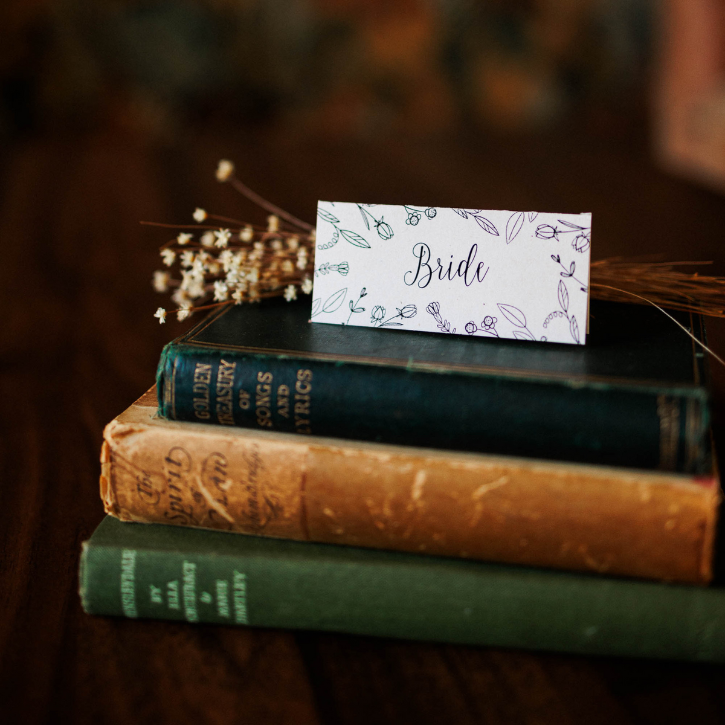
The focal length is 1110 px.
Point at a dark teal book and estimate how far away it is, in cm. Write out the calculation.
Location: (453, 387)
Endpoints: (162, 370), (705, 400)
Size in pixels = √((705 - 162)² + (400 - 370)²) = 544 px
Actual size ≈ 15.8 cm
Depth = focal length · actual size / size in pixels = 1110 · 15.8 / 544 = 32.2 cm
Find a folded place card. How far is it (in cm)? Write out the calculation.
Location: (452, 271)
Endpoints: (315, 260), (587, 280)
Size in pixels = √((587 - 315)² + (280 - 260)²) = 273 px
Actual size ≈ 8.4 cm
Depth = focal length · actual size / size in pixels = 1110 · 8.4 / 273 = 34.2 cm
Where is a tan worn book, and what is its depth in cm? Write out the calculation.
Location: (409, 497)
Endpoints: (101, 458), (714, 532)
Size in pixels = √((714 - 101)² + (532 - 458)²) = 617 px
Actual size ≈ 17.8 cm
Depth = focal length · actual size / size in pixels = 1110 · 17.8 / 617 = 32.0 cm
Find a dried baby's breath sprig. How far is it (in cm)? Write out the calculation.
Location: (235, 258)
Endpoints: (153, 277), (313, 239)
Size in pixels = √((313 - 153)² + (277 - 239)²) = 164 px
Actual size ≈ 6.0 cm
Depth = focal length · actual size / size in pixels = 1110 · 6.0 / 164 = 40.6 cm
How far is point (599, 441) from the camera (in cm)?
30.9
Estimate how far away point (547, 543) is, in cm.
31.4
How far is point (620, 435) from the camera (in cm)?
30.7
